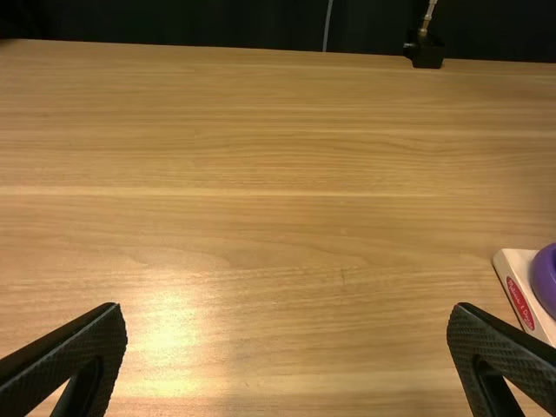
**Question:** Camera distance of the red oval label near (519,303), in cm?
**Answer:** Roughly 23.0 cm

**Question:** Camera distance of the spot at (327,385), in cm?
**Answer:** Roughly 19.5 cm

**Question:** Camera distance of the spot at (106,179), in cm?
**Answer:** Roughly 31.1 cm

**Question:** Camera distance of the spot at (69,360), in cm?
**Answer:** Roughly 6.3 cm

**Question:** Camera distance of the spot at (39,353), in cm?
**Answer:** Roughly 6.1 cm

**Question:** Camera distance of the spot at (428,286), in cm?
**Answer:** Roughly 24.8 cm

